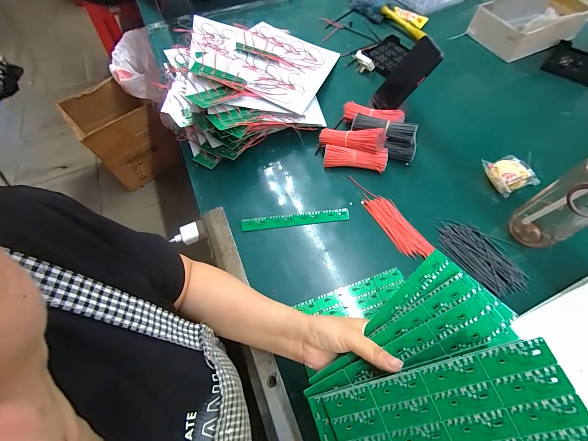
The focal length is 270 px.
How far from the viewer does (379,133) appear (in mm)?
505

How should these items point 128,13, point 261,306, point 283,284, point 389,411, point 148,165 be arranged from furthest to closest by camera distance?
point 128,13, point 148,165, point 283,284, point 261,306, point 389,411

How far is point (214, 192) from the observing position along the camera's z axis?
528mm

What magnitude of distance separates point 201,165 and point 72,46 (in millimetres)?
1890

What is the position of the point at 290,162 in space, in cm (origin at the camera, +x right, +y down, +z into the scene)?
(-0.7, -11.9, 56.4)

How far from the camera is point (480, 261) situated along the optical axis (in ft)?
1.46

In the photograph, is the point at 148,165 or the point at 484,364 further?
the point at 148,165

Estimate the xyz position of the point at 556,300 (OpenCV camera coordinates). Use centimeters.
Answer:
(38.2, 11.6, 40.0)

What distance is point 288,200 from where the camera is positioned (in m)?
0.52

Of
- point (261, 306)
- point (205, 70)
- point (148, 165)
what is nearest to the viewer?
point (261, 306)

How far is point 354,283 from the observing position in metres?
0.43

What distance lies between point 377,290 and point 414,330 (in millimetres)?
145

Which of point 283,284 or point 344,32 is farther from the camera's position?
point 344,32

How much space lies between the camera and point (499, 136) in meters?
0.60

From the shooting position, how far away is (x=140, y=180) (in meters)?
1.34

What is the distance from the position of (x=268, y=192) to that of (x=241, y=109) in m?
0.17

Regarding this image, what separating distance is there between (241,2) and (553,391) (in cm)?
107.4

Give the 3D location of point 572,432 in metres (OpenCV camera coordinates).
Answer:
(0.198, 0.150, 0.195)

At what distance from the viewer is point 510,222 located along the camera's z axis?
0.48 metres

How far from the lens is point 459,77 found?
717 mm

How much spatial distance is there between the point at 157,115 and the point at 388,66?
3.194ft

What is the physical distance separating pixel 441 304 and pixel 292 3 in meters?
0.96

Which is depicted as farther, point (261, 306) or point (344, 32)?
point (344, 32)
